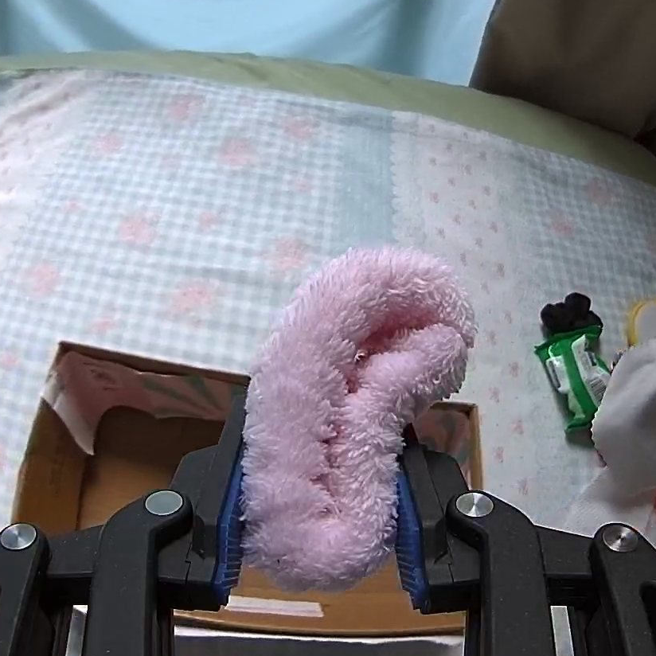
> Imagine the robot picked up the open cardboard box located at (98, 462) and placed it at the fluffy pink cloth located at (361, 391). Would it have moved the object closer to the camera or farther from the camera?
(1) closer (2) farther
1
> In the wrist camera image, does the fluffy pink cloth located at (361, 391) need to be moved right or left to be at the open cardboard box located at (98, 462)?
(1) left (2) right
1
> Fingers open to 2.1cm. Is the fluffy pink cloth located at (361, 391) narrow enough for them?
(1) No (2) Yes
1
